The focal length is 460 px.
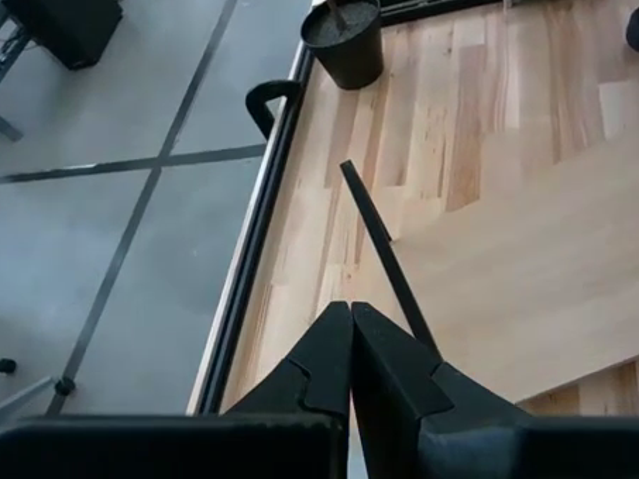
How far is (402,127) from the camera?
639 millimetres

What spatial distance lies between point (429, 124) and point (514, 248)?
0.819ft

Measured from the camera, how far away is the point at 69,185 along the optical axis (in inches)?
102.50

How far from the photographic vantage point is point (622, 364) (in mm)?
366

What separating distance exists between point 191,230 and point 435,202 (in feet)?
5.41

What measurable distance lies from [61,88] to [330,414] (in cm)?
389.5

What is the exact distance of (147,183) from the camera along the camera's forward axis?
2.34 metres

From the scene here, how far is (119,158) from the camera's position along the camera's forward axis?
8.356ft

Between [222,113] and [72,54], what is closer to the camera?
[222,113]

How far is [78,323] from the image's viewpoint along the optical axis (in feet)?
6.62

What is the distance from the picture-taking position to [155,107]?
8.797 feet

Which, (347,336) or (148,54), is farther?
(148,54)

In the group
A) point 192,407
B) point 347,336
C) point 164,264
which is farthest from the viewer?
point 164,264

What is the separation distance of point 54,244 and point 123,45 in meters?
1.66

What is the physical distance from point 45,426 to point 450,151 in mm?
599

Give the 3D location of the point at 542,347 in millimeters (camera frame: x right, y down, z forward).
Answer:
(189, 92, 387)

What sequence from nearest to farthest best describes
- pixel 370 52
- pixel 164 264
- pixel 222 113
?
pixel 370 52
pixel 164 264
pixel 222 113

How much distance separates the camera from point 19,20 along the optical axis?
299.3 centimetres

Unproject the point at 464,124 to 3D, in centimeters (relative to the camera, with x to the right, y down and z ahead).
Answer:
(19.0, -15.0, 60.0)

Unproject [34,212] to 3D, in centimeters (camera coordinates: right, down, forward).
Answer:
(-164.7, -15.9, 260.5)

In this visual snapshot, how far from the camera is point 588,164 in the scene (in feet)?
1.50

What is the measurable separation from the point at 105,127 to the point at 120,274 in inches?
46.10
